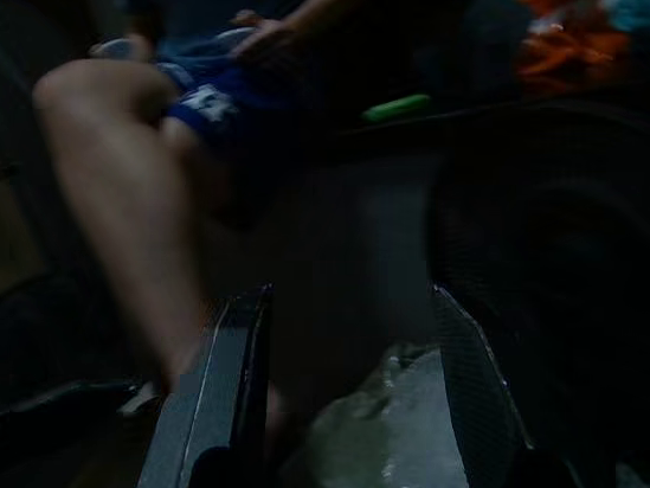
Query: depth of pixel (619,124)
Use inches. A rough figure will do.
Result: ~15 inches
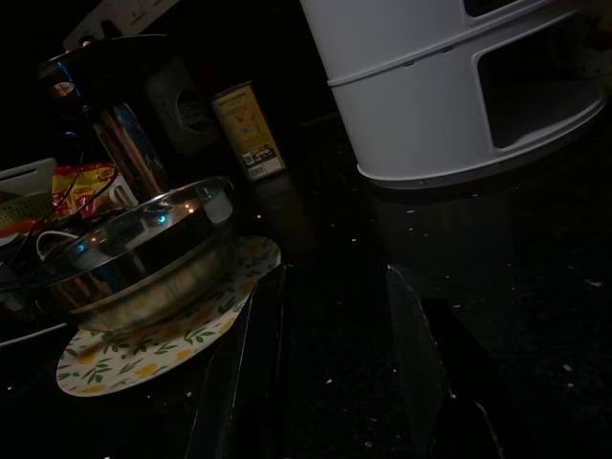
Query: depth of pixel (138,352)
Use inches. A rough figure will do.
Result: ~10 inches
